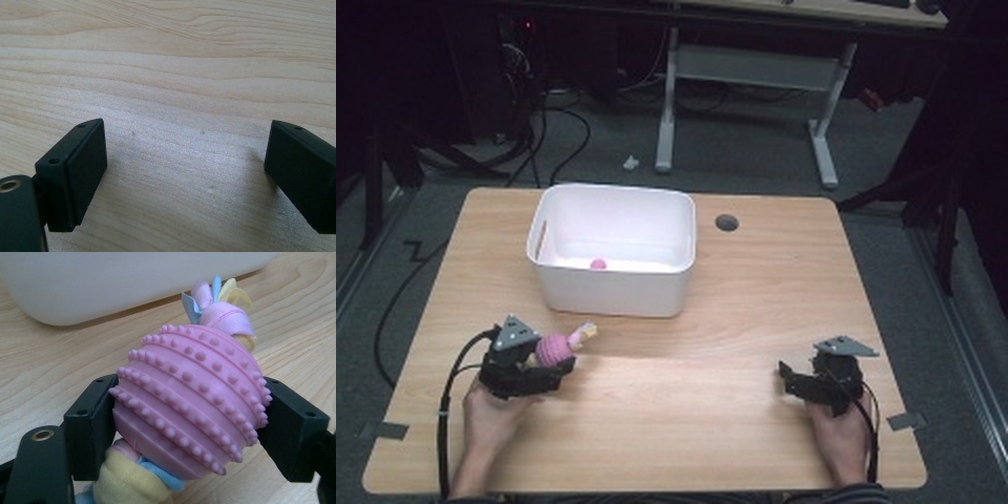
Give an estimate of the distance between pixel (86,471) and the pink ribbed toy near (191,404). Answer in cm. 3.9cm
Give an estimate of the distance between pixel (112,285) and pixel (119,408). Answer in cm. 10.0cm
Give an estimate of the distance between pixel (253,485) and pixel (179,307). Answer in cm. 14.1cm
Give an estimate of the distance between pixel (234,392) and pixel (74,408). Answer in cm. 5.0cm
what depth is pixel (253,485) at
Answer in cm. 12.6cm
